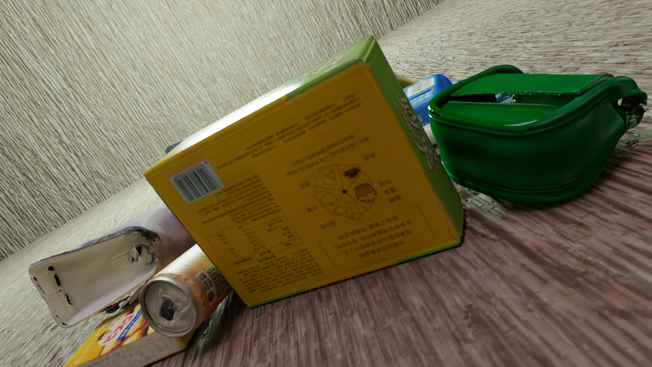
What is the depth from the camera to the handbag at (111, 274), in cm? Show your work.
Edges: (43, 299), (185, 228)
True size across the view: about 20.1 cm
Size in pixels = sqrt((185 - 43)^2 + (299 - 228)^2) = 159 px
Focal length: about 470 px
Distance from the camera = focal length * true size / size in pixels = 470 * 20.1 / 159 = 59.4 cm
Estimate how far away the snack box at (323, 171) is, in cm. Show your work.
Edges: (204, 253), (424, 132)
True size across the view: about 20.6 cm
Size in pixels = sqrt((424 - 204)^2 + (253 - 132)^2) = 251 px
Distance from the camera = focal length * true size / size in pixels = 470 * 20.6 / 251 = 38.6 cm
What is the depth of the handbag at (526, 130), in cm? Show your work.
Edges: (428, 103), (640, 122)
True size across the view: about 16.5 cm
Size in pixels = sqrt((640 - 428)^2 + (122 - 103)^2) = 213 px
Distance from the camera = focal length * true size / size in pixels = 470 * 16.5 / 213 = 36.4 cm
